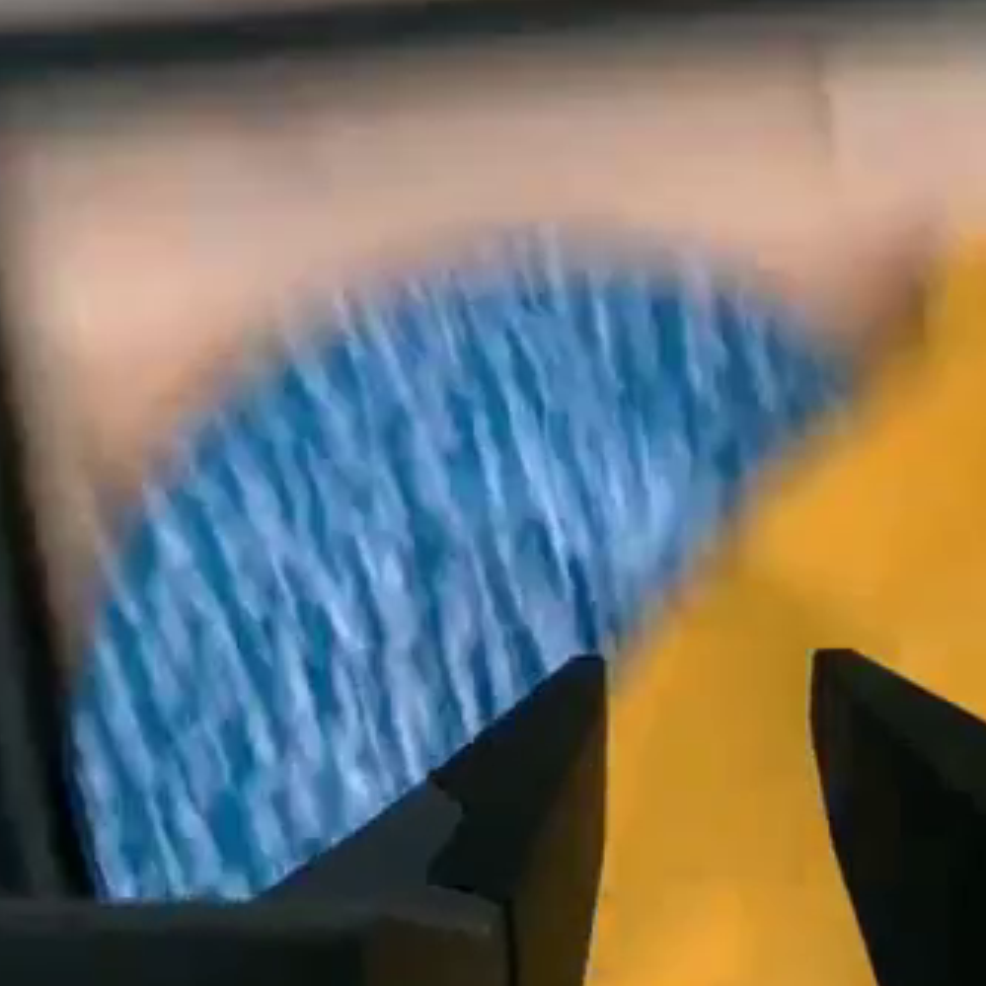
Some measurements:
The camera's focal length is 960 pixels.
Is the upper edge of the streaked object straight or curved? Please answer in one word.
Curved
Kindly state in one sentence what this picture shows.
The picture shows a close, blurry view of a streaked blue object partly covered by a yellow-orange one, with black gripper jaws in the foreground.
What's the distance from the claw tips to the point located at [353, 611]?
0.14 meters
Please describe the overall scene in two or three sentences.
A blue object with lighter streaks across its surface lies against a pale, beige background with dark edging. A plain yellow-orange object covers part of it on the right. The black jaws of a gripper extend into view from the bottom, and much of the scene is blurred.
